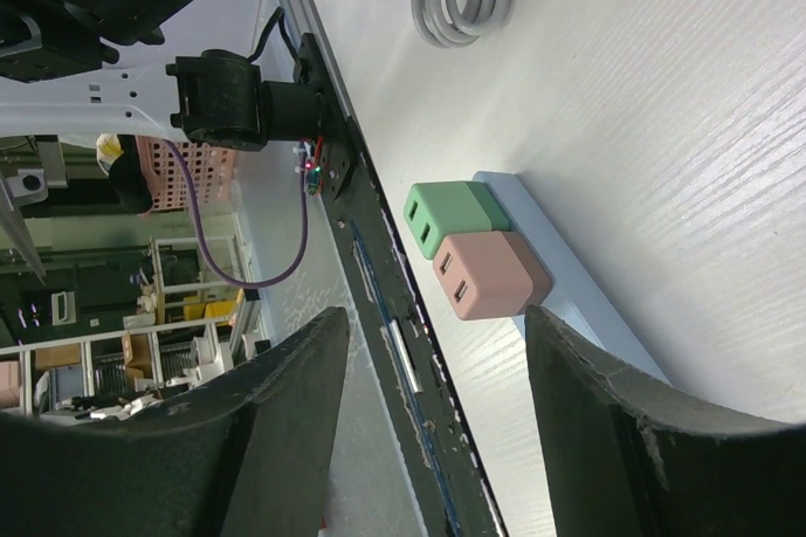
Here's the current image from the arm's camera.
**If a cursor moved straight across the picture from left to right, would it pass the green plug seen at (452, 217) before the pale blue power strip seen at (585, 309)?**
yes

**If the pale blue power strip seen at (585, 309) were slid straight toward the green plug seen at (452, 217), would it move right or left across the image?**
left

